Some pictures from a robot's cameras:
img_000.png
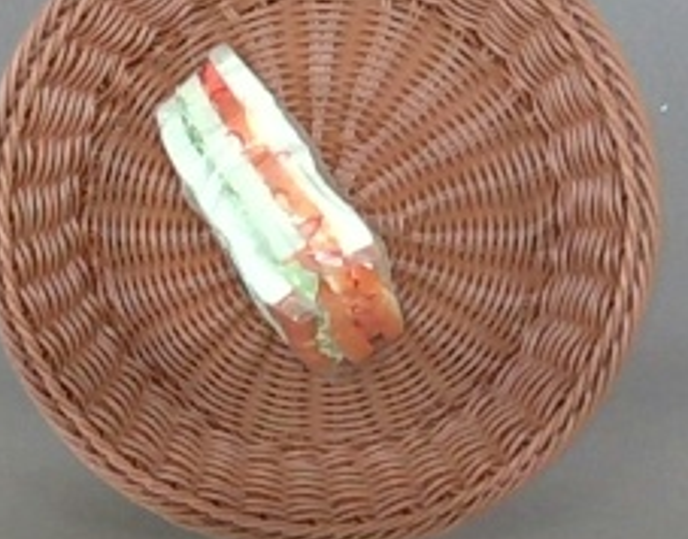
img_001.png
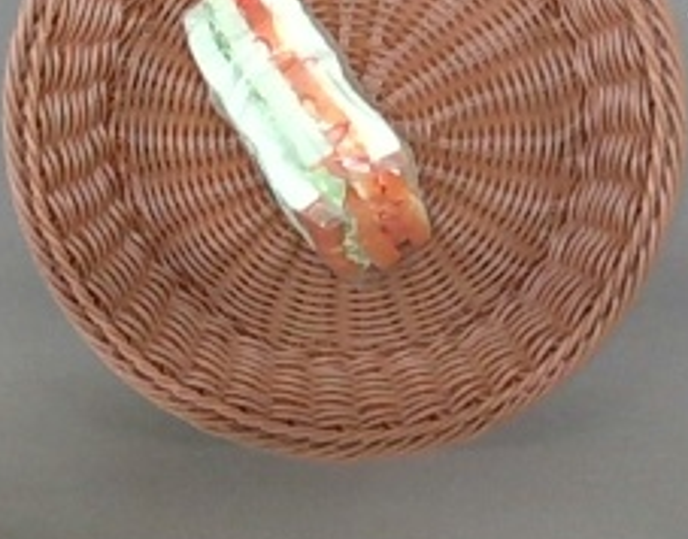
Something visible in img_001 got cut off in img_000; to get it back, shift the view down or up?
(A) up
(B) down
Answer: (B)
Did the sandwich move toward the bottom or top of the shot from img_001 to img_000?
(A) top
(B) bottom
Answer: (B)
